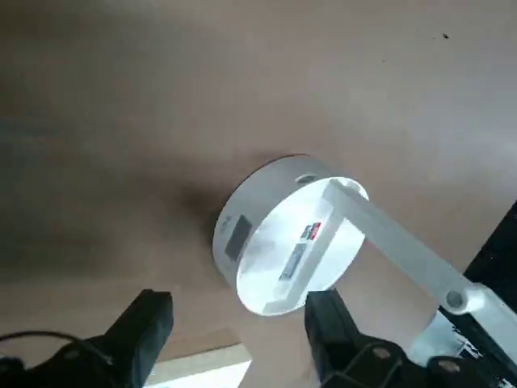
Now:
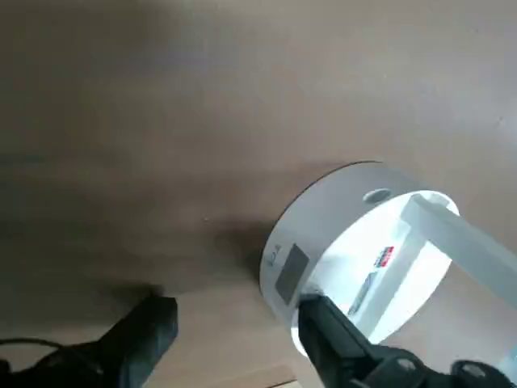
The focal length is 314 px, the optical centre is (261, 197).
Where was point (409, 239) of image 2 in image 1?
[332, 217]
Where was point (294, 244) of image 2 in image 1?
[241, 215]
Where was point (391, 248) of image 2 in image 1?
[318, 224]
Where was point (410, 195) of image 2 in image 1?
[329, 179]
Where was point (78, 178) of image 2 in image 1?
[68, 151]
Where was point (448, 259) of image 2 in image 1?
[362, 235]
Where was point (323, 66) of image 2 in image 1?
[267, 77]
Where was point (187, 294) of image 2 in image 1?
[150, 257]
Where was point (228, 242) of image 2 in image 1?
[187, 213]
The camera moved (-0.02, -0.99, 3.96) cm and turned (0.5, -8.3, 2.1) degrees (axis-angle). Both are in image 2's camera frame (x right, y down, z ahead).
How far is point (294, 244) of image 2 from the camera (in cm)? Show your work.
Match in image 1: (241, 215)
Lens distortion: small
With the camera's turn undone = (241, 215) rotated by (-0.5, 8.3, -2.1) degrees = (287, 218)
Disparity in y = 218 - 244 = -26 px
Pixels from centre = 218 - 197 = 21 px
Depth = (focal length · move down - pixels from centre · move ahead) / disparity = (314 · (-0.99) - 21 · 3.96) / (-26) = (-310.86 - 83.16) / (-26) = -394.02 / (-26) = 15.2 cm
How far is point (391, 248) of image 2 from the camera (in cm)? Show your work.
Match in image 1: (318, 224)
Lens distortion: small
With the camera's turn undone = (318, 224) rotated by (-0.5, 8.3, -2.1) degrees = (368, 225)
Disparity in x = 368 - 391 = -23 px
Pixels from centre = 368 - 261 = 107 px
Depth = (focal length · move right - pixels from centre · move ahead) / disparity = (314 · (-0.02) - 107 · 3.96) / (-23) = (-6.28 - 423.72) / (-23) = -430 / (-23) = 18.7 cm
